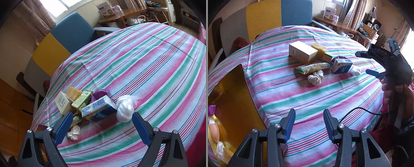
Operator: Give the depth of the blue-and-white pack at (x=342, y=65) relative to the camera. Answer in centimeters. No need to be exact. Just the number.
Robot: 24
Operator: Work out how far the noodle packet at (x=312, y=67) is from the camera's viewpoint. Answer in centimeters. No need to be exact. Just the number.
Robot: 23
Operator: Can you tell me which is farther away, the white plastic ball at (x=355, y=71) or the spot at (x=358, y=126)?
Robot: white plastic ball at (x=355, y=71)
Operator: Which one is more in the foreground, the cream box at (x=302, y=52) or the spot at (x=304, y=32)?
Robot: cream box at (x=302, y=52)
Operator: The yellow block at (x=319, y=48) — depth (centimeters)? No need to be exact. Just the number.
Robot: 26
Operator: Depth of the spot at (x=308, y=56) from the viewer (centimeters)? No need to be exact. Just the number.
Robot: 24
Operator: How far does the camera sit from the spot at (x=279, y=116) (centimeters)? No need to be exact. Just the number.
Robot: 17
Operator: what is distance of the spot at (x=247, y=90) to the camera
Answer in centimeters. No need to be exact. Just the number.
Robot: 19
